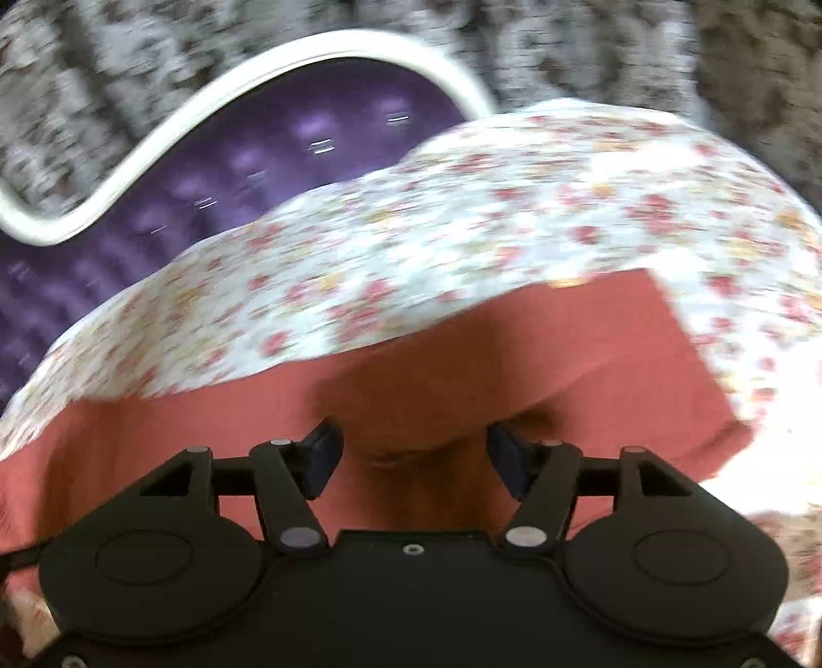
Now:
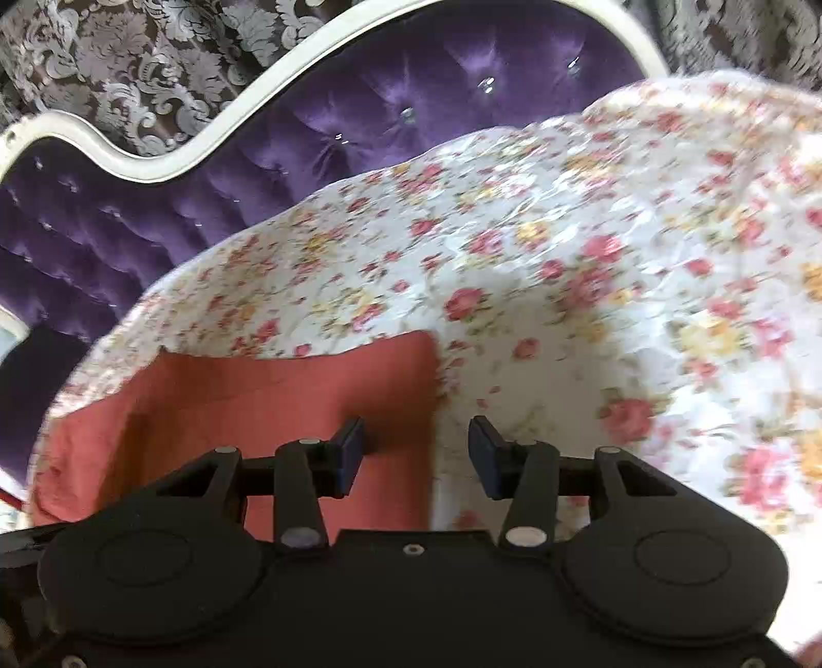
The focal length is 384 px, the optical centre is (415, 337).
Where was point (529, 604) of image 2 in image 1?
on the gripper
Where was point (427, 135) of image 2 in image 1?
[269, 197]
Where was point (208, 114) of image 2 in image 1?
[98, 178]
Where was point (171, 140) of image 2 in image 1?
[67, 202]
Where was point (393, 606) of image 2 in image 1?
on the gripper
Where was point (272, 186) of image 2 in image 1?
[148, 246]
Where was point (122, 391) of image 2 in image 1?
[43, 436]
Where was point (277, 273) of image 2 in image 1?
[157, 326]
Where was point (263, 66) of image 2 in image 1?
[139, 135]
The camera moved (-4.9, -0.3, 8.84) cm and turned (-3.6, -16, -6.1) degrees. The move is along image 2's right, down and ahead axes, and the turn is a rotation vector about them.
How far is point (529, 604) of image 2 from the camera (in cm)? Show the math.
In image 1: it moves with the camera, so can't triangulate
Depth ≈ 4.2 cm
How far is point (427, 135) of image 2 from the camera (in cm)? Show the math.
In image 1: (269, 197)
Lens distortion: too large to triangulate
Depth ≈ 40.0 cm
